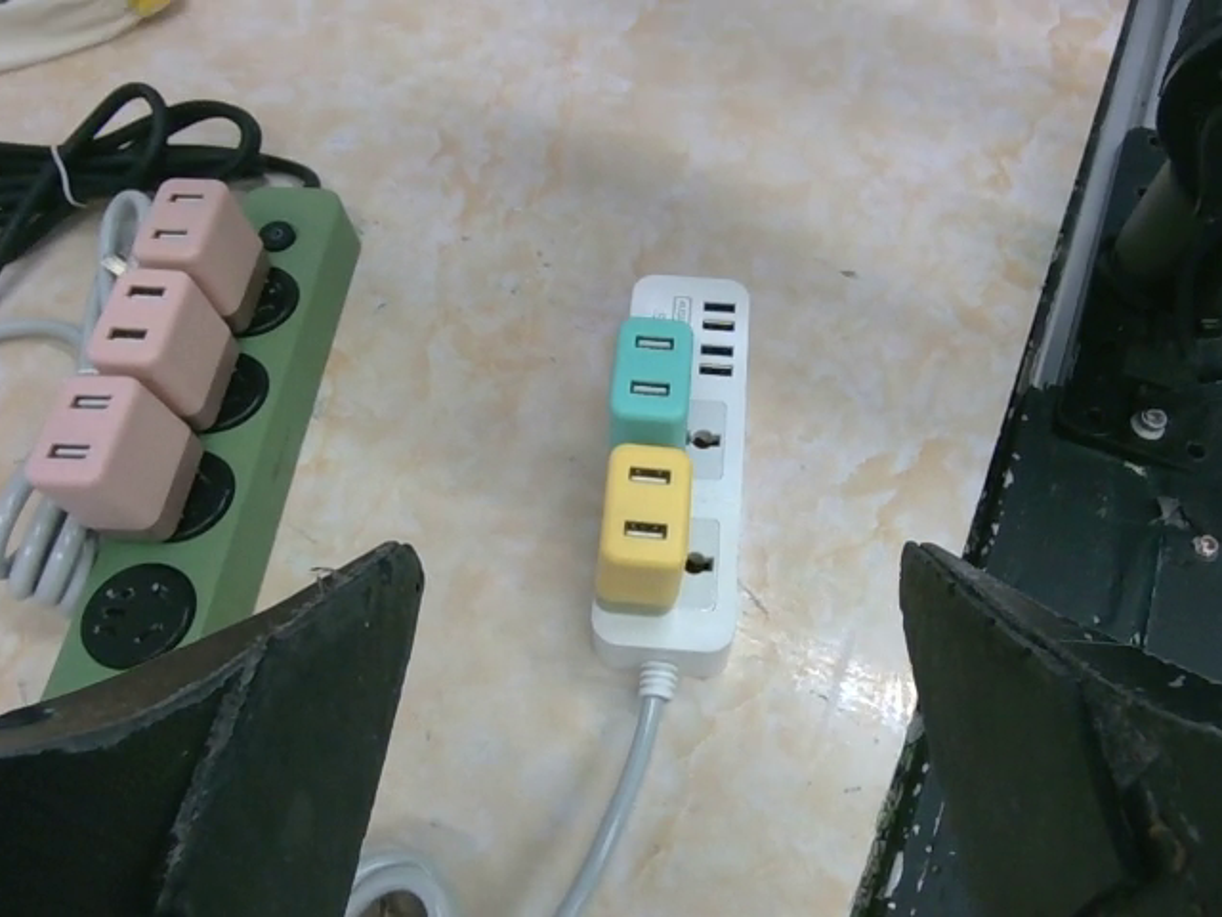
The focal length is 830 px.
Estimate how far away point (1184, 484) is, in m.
0.326
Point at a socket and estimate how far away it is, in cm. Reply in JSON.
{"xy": [218, 554], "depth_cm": 28.5}
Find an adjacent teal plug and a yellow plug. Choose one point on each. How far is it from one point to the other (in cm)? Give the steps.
Adjacent teal plug: pixel (652, 377), depth ~ 26.5 cm
Yellow plug: pixel (652, 469), depth ~ 25.0 cm
Difference across the image ~ 2.9 cm
Depth difference = 26.5 - 25.0 = 1.5 cm
Straight-line distance = sqrt(difference across the image**2 + depth difference**2) = sqrt(2.9**2 + 1.5**2) = 3.3 cm
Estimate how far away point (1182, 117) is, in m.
0.285
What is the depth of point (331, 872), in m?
0.111
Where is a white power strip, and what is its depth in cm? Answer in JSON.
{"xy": [686, 639], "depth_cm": 27.0}
